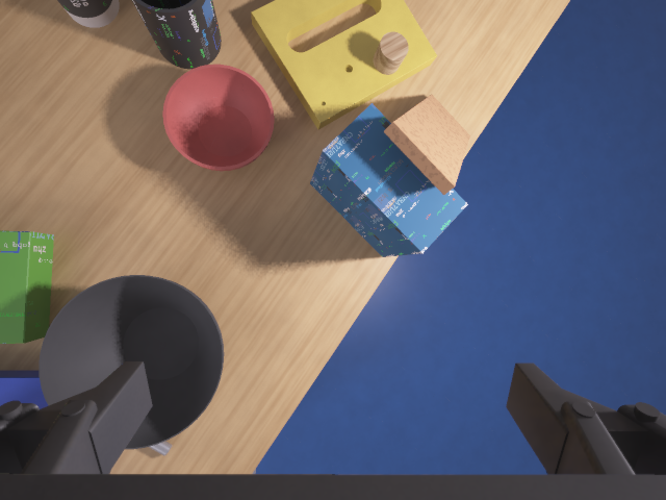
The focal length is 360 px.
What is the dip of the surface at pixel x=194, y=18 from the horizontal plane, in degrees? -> 90°.
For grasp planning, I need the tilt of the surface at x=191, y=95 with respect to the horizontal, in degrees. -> 60°.
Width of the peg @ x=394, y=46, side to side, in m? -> 0.031m.
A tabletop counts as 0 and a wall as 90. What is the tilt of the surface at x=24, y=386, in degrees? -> 0°.
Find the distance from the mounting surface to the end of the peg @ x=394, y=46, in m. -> 0.028m.
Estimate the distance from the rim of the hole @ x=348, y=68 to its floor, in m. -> 0.006m.
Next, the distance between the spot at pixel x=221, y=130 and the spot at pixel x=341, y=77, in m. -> 0.143m.
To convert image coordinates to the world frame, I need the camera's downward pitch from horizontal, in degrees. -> 81°.
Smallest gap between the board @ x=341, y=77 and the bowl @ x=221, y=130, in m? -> 0.041m.
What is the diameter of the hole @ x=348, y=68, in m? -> 0.009m.
